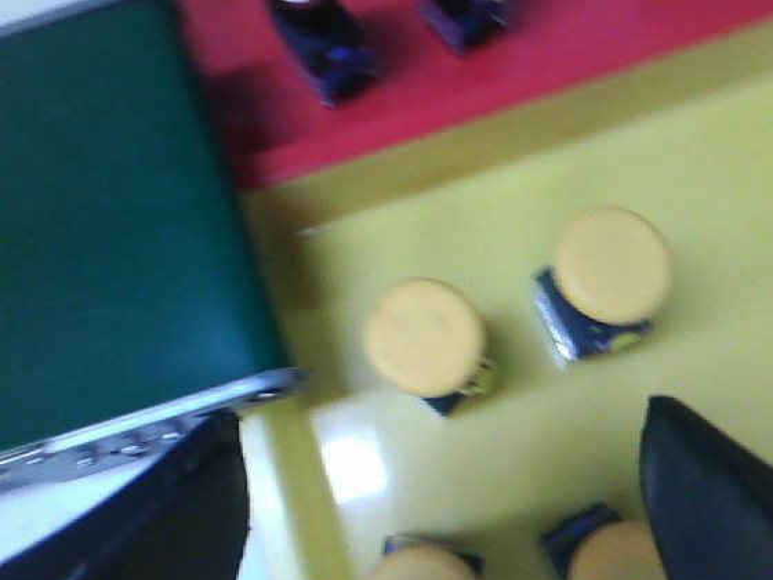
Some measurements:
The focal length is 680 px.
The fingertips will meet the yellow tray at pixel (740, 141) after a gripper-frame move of 13 cm right, 2 cm up and 22 cm forward.
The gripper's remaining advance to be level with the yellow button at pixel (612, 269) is 11 cm.
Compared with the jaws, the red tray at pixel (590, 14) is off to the right.
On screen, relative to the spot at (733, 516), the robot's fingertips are higher.
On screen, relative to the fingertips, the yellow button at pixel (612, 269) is higher.
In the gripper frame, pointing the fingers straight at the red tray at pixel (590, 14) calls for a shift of 7 cm right and 7 cm up.
